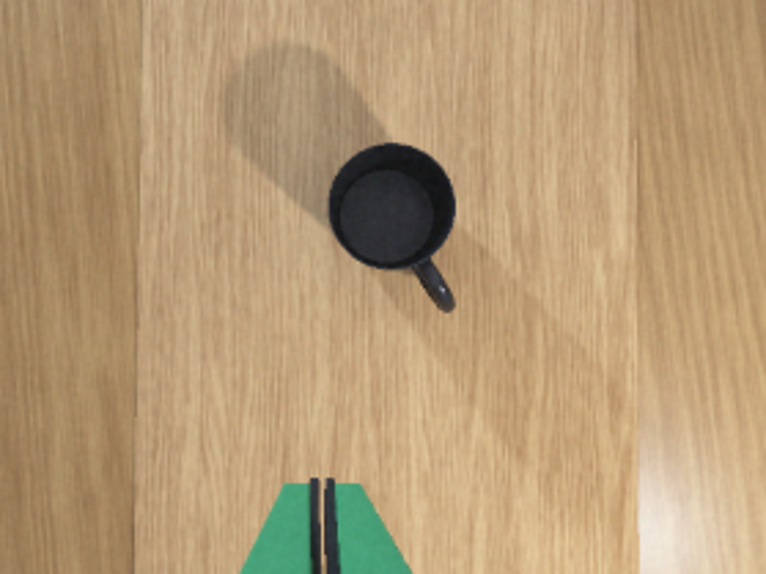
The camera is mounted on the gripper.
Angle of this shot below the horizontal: 88 degrees
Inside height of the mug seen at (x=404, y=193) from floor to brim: 7.5 cm
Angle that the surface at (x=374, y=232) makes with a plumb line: 90 degrees
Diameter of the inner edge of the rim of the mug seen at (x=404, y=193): 7.0 cm
